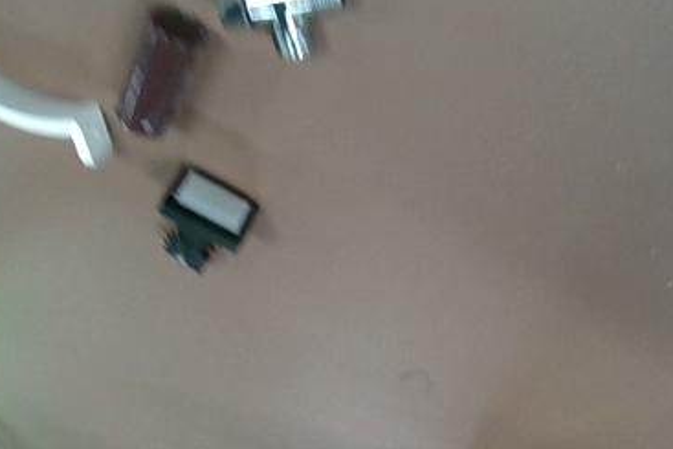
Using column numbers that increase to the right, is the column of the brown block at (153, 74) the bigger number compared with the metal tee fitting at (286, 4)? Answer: no
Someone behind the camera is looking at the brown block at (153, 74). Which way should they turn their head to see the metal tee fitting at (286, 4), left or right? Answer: right
